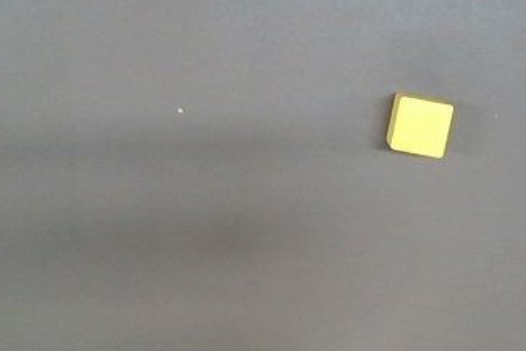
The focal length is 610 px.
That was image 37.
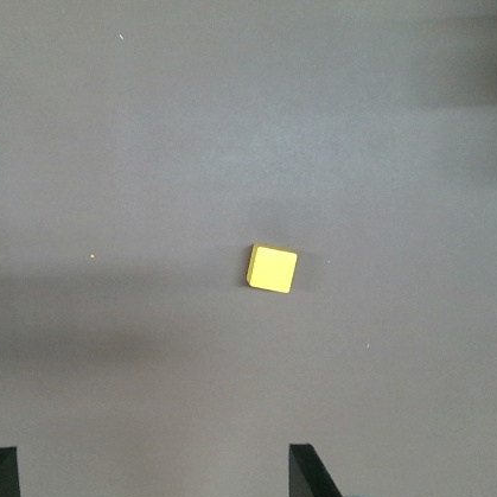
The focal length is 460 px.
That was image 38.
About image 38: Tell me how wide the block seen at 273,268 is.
roughly 5.8 centimetres
